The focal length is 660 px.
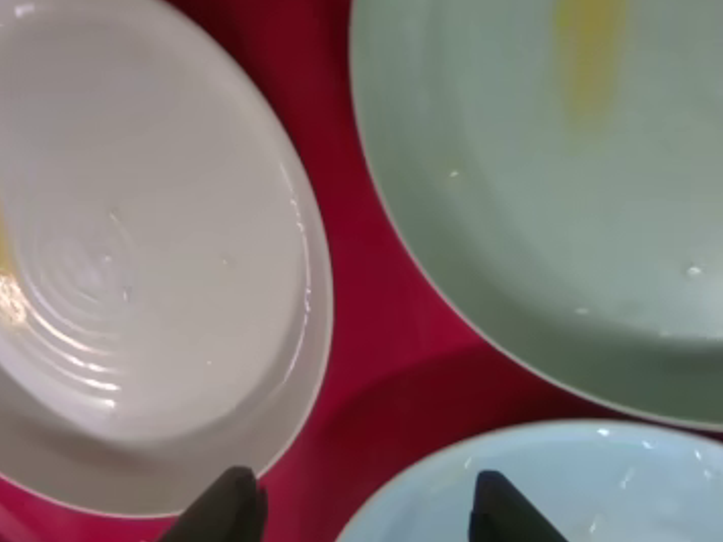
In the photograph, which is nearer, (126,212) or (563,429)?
(563,429)

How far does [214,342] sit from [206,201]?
0.051 m

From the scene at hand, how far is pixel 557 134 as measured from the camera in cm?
17.8

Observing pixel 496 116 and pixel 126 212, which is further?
pixel 126 212

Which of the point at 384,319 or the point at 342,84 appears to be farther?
the point at 384,319

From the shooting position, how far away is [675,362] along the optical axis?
187mm

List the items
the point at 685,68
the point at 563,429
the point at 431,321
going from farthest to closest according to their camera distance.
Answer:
the point at 431,321 > the point at 563,429 > the point at 685,68

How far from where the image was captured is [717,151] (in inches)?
6.68

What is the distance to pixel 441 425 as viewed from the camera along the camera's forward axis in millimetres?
221

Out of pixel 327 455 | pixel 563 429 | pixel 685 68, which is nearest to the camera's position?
pixel 685 68

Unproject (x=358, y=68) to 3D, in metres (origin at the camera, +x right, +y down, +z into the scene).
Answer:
(-0.001, -0.052, 0.167)

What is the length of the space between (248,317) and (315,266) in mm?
36

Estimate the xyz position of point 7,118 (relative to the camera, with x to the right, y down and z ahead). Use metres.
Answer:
(-0.123, -0.053, 0.226)

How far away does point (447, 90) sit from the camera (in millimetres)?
178

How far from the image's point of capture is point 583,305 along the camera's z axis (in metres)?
0.192

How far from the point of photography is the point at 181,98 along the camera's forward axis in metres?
0.206

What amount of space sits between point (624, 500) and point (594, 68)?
13.2 cm

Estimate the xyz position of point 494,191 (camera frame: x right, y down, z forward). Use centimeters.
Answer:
(3.8, -2.3, 18.7)

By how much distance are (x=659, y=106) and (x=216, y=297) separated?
0.489ft

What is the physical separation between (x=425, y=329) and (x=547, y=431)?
0.048 meters

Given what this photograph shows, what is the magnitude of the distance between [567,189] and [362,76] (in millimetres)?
65

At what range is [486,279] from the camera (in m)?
0.190

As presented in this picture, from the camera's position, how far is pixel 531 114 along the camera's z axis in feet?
0.581
